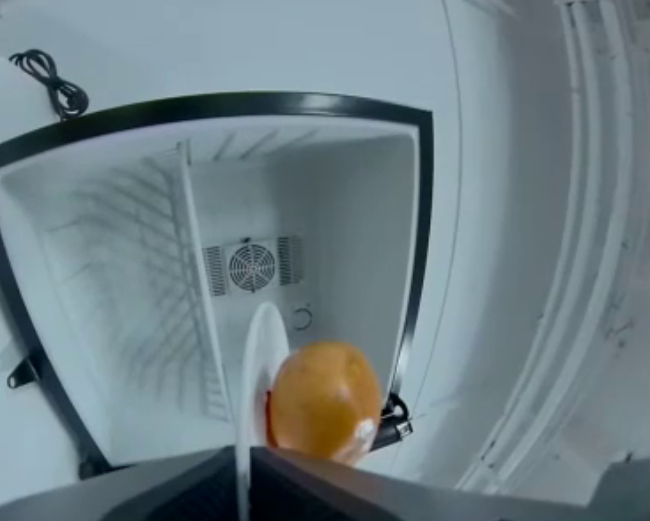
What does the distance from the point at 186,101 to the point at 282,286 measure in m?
0.347

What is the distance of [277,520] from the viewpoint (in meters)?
0.069

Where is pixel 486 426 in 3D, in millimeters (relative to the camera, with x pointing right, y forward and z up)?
(1313, 1763, -1171)

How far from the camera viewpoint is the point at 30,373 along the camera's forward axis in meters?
0.144

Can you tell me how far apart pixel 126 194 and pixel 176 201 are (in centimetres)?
7.7

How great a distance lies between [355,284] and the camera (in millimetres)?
418

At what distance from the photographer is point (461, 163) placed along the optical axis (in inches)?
45.27

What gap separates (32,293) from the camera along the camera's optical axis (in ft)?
0.503

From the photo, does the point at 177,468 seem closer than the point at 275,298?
Yes

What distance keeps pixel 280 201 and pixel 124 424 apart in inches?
17.05

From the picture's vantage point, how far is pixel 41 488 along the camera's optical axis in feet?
0.346

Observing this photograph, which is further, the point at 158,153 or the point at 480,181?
the point at 480,181

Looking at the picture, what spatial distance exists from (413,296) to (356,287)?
9.7 cm

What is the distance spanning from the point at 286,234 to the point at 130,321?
31.3 cm

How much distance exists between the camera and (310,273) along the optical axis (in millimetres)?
503

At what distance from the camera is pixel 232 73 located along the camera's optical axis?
0.459 m

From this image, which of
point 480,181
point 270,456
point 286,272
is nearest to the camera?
point 270,456

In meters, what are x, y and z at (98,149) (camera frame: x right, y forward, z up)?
(-0.174, 0.166, 0.102)

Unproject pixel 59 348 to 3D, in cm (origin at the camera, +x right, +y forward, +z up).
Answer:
(-26.6, 17.4, -7.9)

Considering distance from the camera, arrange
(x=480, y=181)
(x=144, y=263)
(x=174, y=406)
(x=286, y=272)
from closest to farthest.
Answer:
(x=174, y=406)
(x=144, y=263)
(x=286, y=272)
(x=480, y=181)

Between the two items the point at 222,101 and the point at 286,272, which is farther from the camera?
the point at 286,272

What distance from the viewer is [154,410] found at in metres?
0.304

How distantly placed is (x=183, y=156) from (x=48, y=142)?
119 mm
